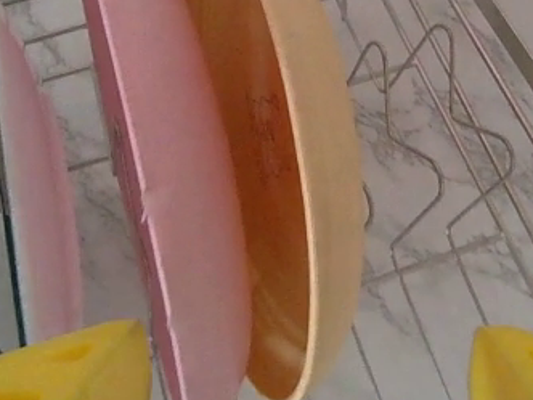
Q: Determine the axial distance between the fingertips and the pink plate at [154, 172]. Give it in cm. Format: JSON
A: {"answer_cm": 6.1}
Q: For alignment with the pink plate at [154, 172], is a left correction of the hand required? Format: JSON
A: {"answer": true}
